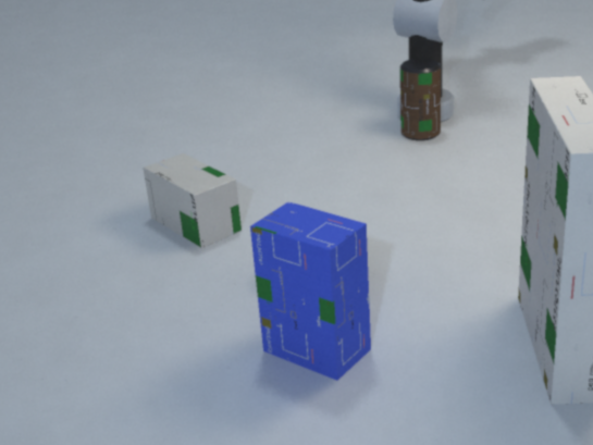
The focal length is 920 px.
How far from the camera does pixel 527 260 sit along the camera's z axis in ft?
3.277

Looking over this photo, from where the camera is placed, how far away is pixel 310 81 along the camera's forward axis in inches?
70.58

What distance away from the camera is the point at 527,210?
987mm

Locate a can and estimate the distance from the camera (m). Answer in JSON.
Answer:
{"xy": [420, 99], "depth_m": 1.462}

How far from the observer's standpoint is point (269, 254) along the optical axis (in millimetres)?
940

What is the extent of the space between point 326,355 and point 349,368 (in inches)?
1.47

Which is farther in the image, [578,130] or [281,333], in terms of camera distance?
[281,333]

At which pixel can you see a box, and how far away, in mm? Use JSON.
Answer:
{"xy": [571, 236], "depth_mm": 807}

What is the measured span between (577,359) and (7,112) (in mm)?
1236

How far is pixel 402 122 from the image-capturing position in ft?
4.940

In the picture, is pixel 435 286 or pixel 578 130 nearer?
pixel 578 130

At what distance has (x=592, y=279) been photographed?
82.7 cm

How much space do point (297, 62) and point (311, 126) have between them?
0.356m

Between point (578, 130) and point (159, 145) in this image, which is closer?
point (578, 130)

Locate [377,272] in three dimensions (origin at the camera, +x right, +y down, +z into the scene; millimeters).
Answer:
(101, 63, 1144)

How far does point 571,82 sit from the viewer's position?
36.35 inches

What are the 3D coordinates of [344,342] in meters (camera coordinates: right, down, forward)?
(0.050, 0.124, 0.949)

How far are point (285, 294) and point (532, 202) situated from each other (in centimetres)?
27.7

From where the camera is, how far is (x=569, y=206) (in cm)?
79.3
